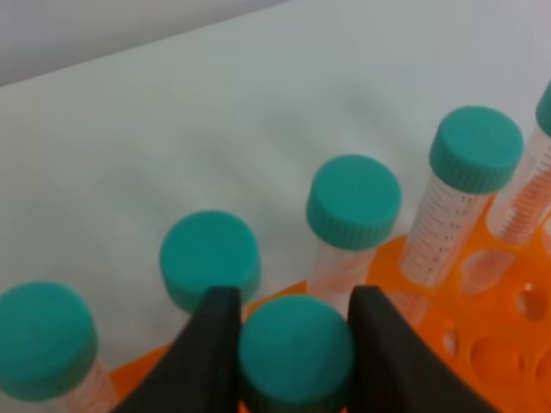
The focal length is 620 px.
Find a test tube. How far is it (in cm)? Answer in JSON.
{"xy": [295, 355], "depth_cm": 10.3}
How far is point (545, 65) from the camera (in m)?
0.342
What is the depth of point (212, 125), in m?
0.303
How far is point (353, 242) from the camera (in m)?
0.135
